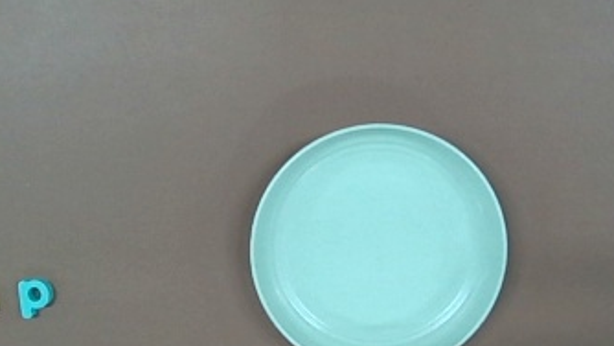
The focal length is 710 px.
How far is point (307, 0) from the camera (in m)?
0.54
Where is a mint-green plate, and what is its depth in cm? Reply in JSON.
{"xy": [377, 242], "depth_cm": 56.8}
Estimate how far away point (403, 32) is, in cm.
54.4
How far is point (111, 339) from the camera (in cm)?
58.7
